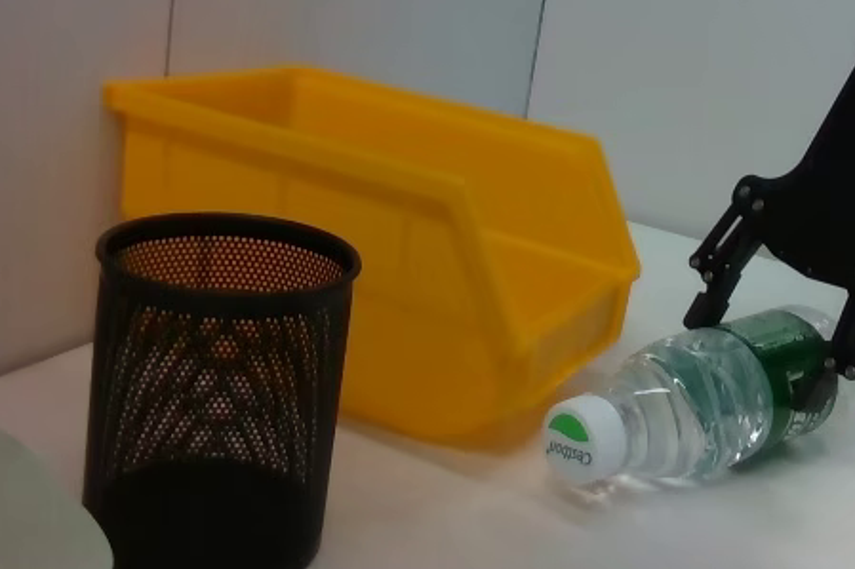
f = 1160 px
[request] whats closer to the camera the bottle or the pen holder
[reply] the pen holder
[request] how wide would u say the bottle is
A rough figure will do.
[reply] 6 cm
